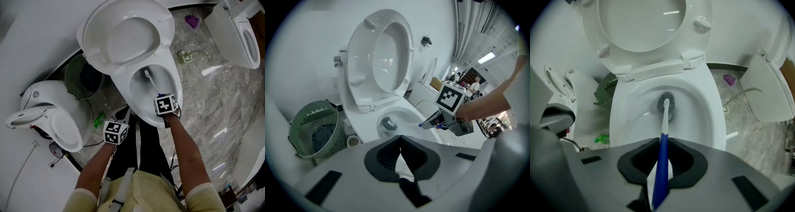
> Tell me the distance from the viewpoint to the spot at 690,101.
around 28.0 centimeters
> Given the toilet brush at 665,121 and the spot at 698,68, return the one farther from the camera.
the spot at 698,68
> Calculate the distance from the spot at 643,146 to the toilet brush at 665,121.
around 8.0 centimeters
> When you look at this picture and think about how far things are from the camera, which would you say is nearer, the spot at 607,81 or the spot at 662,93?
the spot at 662,93
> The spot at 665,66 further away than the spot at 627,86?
no
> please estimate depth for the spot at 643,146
around 7.3 centimeters
